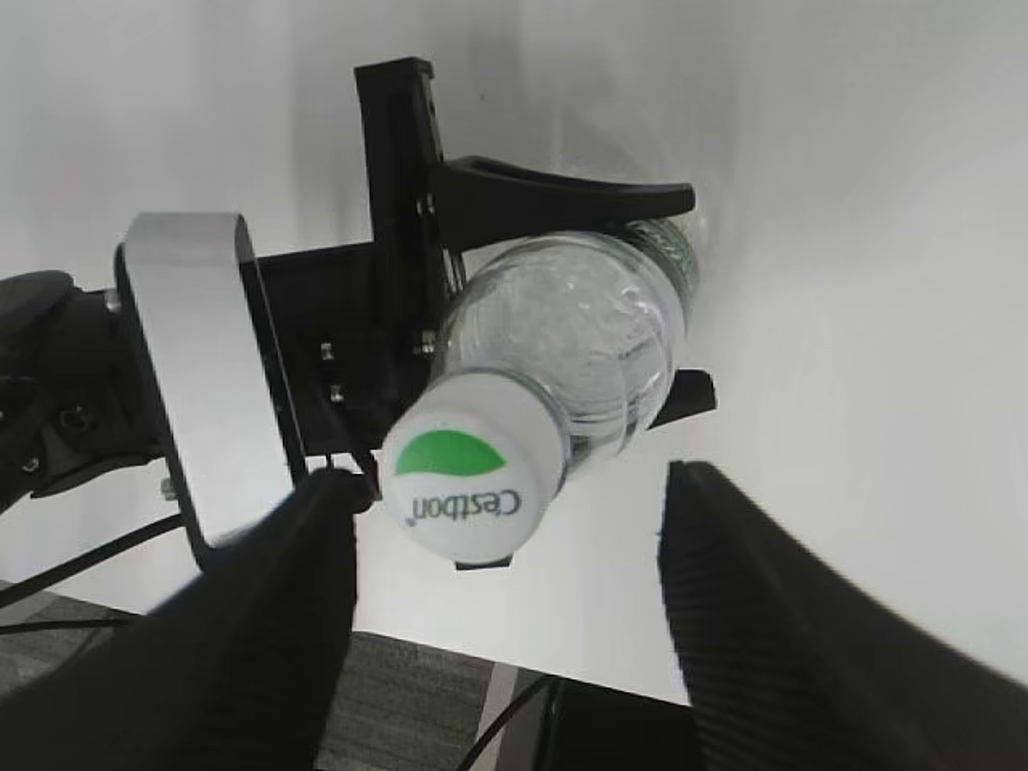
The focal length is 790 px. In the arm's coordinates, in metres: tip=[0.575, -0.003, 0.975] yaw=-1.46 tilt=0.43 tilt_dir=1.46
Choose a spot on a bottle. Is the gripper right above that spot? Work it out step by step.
Bottle: pixel (554, 346)
Where the gripper would land: (557, 463)
Offset right in the image ≈ -0.018 m
Offset up in the image ≈ 0.005 m
Image right, in the arm's axes = (cos(yaw), sin(yaw)) = (cos(-1.46), sin(-1.46)) = (0.111, -0.994)
Image up, in the arm's axes = (-sin(yaw), cos(yaw)) = (0.994, 0.111)
Move = offset right * image right + offset up * image up = -0.018 * (0.111, -0.994) + 0.005 * (0.994, 0.111) = (0.003, 0.018) m
Goal = tip + move = (0.575, -0.003) + (0.003, 0.018) = (0.578, 0.015) m
Distance to move = sqrt(0.003^2 + 0.018^2) = 0.018 m
Lined up (within 0.02 m)? 0.018 < 0.02, so yes
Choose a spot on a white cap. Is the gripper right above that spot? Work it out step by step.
White cap: pixel (473, 461)
Where the gripper would land: (557, 463)
Offset right in the image ≈ -0.013 m
Offset up in the image ≈ 0.001 m
Image right, in the arm's axes = (cos(yaw), sin(yaw)) = (cos(-1.46), sin(-1.46)) = (0.111, -0.994)
Image up, in the arm's axes = (-sin(yaw), cos(yaw)) = (0.994, 0.111)
Move = offset right * image right + offset up * image up = -0.013 * (0.111, -0.994) + 0.001 * (0.994, 0.111) = (0.000, 0.013) m
Goal = tip + move = (0.575, -0.003) + (0.000, 0.013) = (0.575, 0.010) m
Distance to move = sqrt(0.000^2 + 0.013^2) = 0.013 m
Lined up (within 0.02 m)? 0.013 < 0.02, so yes
